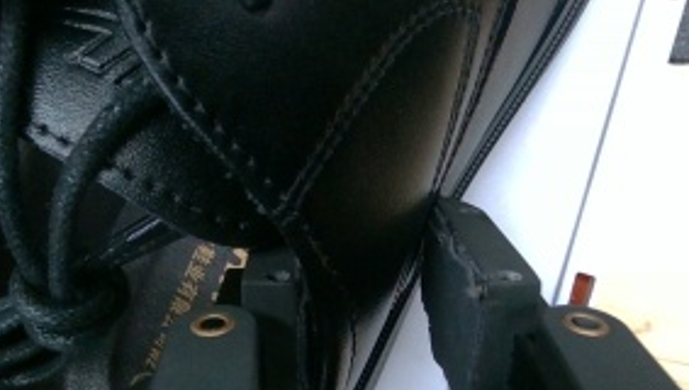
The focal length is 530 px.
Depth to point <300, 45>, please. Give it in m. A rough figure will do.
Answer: 0.09m.
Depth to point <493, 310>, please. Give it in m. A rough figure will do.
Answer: 0.08m.
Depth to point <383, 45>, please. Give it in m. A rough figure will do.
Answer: 0.10m.
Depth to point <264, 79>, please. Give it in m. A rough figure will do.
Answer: 0.07m.
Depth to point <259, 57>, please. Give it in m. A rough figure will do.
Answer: 0.07m.
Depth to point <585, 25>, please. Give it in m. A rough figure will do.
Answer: 0.15m.
